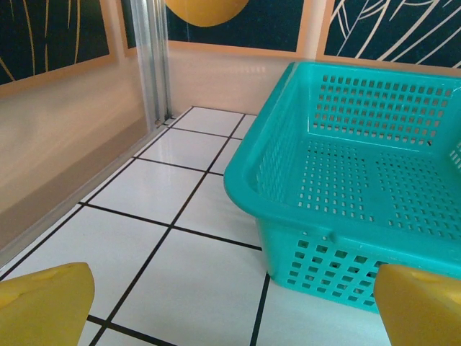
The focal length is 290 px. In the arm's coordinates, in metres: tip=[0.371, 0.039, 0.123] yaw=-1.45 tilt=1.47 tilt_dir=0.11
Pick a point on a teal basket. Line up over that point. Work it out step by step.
Teal basket: pixel (346, 180)
Going straight down, the gripper lands: below the picture
Gap right in the picture ≈ 0.141 m
Gap up in the picture ≈ 0.221 m
Picture right, in the arm's axes = (cos(yaw), sin(yaw)) = (cos(-1.45), sin(-1.45)) = (0.121, -0.993)
Picture up, in the arm's axes = (-sin(yaw), cos(yaw)) = (0.993, 0.121)
Move = gap right × picture right + gap up × picture up = 0.141 × (0.121, -0.993) + 0.221 × (0.993, 0.121) = (0.237, -0.113) m
Target = tip + move = (0.371, 0.039) + (0.237, -0.113) = (0.608, -0.074) m
Length of the move = √(0.237² + (-0.113)²) = 0.263 m
Lined up to begin with (within 0.02 m)? 0.263 ≥ 0.02, so no
